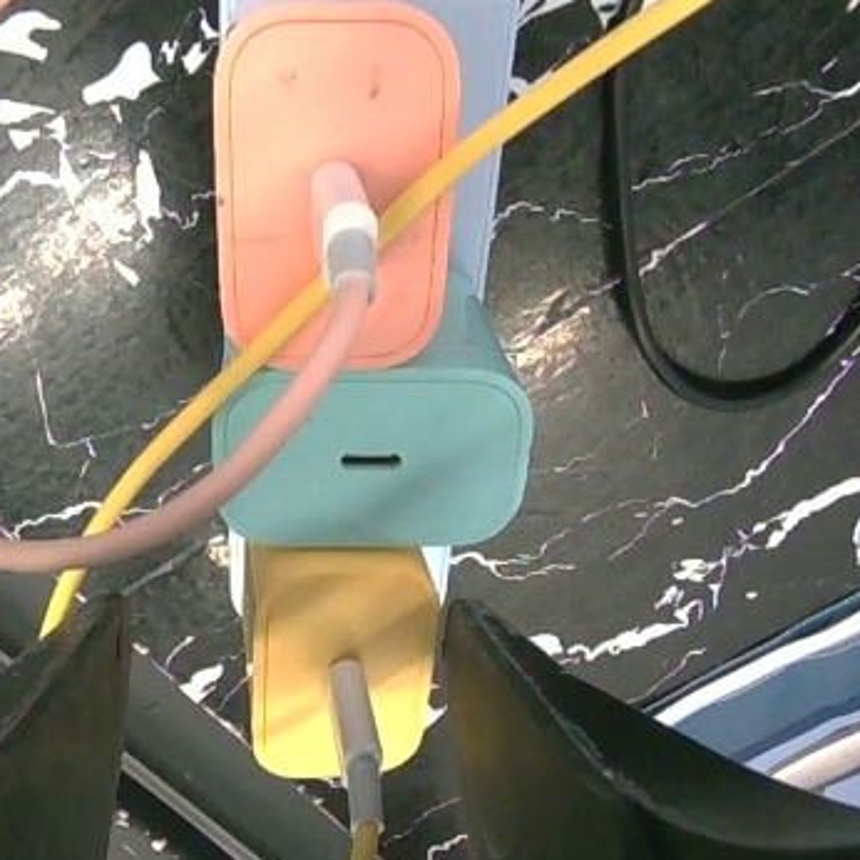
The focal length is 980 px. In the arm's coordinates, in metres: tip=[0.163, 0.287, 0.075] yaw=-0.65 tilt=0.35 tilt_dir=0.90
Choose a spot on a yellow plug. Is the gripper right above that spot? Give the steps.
Yellow plug: at (324, 607)
Spot straight below the gripper: (286, 614)
Offset right in the image ≈ 0.006 m
Offset up in the image ≈ 0.006 m
Image right, in the arm's axes = (cos(yaw), sin(yaw)) = (cos(-0.65), sin(-0.65)) = (0.796, -0.605)
Image up, in the arm's axes = (-sin(yaw), cos(yaw)) = (0.605, 0.796)
Move = offset right × image right + offset up × image up = 0.006 × (0.796, -0.605) + 0.006 × (0.605, 0.796) = (0.008, 0.001) m
Target = tip + move = (0.163, 0.287) + (0.008, 0.001) = (0.171, 0.288) m
Distance to move = √(0.008² + 0.001²) = 0.008 m
Lined up (within 0.02 m)? 0.008 < 0.02, so yes
